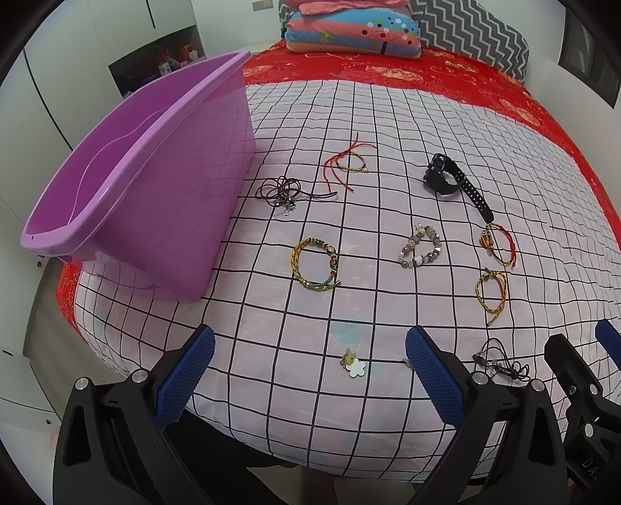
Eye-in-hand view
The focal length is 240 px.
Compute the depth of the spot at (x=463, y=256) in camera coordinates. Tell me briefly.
Looks like 26.4 centimeters.
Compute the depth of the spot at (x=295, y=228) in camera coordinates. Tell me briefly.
Looks like 29.8 centimeters.
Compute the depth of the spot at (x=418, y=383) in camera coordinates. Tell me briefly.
Looks like 20.3 centimeters.
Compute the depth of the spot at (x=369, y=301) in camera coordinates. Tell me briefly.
Looks like 25.1 centimeters.
